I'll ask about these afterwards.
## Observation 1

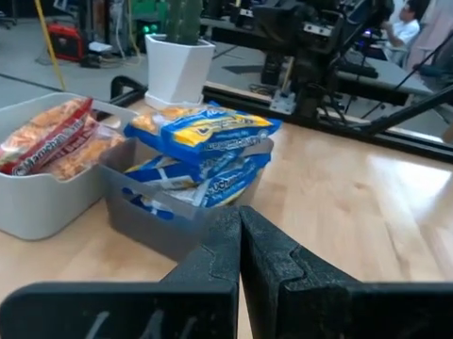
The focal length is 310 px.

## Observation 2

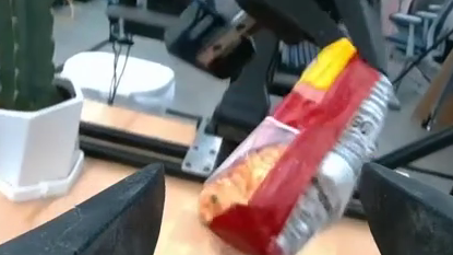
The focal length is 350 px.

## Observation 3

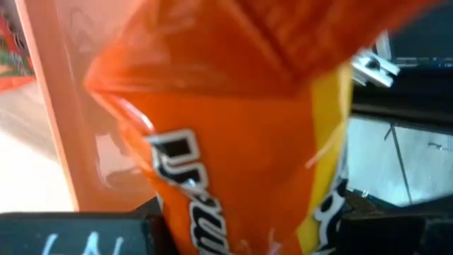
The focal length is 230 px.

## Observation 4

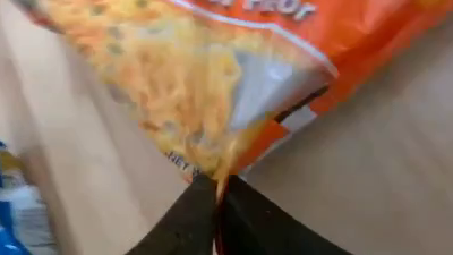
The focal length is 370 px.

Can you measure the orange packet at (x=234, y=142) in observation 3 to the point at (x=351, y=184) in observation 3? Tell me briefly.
That's roughly 94 in.
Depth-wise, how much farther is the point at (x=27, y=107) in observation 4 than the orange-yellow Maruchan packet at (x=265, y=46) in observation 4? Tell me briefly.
4 in more distance.
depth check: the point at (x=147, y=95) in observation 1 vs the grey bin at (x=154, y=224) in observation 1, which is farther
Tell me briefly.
I think the point at (x=147, y=95) in observation 1.
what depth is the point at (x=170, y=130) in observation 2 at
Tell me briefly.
I'd estimate 27 in.
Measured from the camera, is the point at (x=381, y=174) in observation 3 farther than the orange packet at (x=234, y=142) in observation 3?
yes
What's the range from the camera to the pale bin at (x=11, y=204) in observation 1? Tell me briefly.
The pale bin at (x=11, y=204) in observation 1 sits about 10 in away.
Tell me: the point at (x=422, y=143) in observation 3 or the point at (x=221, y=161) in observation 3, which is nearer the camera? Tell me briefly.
Looks like the point at (x=221, y=161) in observation 3.
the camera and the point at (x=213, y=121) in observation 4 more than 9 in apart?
no
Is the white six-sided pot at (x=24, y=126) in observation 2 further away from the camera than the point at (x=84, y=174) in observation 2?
no
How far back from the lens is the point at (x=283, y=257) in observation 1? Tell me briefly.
3 in.
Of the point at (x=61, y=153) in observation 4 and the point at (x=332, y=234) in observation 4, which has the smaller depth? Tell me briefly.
That's the point at (x=332, y=234) in observation 4.
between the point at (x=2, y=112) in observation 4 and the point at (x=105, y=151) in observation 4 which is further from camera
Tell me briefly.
The point at (x=2, y=112) in observation 4 lies farther out.
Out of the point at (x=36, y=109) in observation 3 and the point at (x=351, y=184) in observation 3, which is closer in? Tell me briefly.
The point at (x=36, y=109) in observation 3 is nearer.
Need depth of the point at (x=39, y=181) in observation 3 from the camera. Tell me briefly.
Roughly 6 in from the viewpoint.
